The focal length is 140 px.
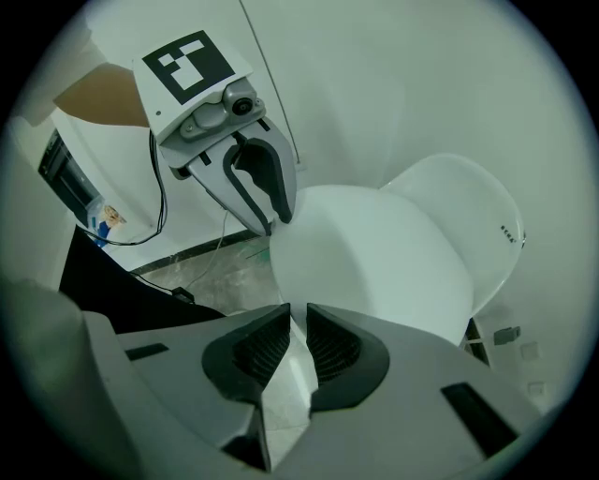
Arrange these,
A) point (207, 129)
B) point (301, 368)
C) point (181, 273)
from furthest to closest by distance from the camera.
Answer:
point (181, 273) → point (301, 368) → point (207, 129)

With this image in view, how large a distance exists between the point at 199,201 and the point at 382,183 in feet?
3.565

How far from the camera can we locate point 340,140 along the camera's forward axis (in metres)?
0.567

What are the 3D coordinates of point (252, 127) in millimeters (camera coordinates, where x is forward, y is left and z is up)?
(115, 48, 109)

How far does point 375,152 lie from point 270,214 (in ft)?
2.240

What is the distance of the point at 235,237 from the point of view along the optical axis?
2.577ft

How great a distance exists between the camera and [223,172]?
0.107 meters

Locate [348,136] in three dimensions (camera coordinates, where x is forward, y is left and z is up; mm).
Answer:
(560, -224, 472)

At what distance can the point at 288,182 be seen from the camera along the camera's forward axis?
0.478 feet

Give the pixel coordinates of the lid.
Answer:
(374, 252)

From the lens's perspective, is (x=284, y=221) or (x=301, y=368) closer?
(x=284, y=221)

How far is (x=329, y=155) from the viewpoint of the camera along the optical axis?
615 mm

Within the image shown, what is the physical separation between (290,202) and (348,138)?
64.3cm

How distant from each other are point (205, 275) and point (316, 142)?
0.906 meters

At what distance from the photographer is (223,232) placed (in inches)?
28.20

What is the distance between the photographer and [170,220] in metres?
0.554

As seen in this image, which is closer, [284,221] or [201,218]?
[284,221]

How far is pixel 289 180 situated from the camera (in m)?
0.146
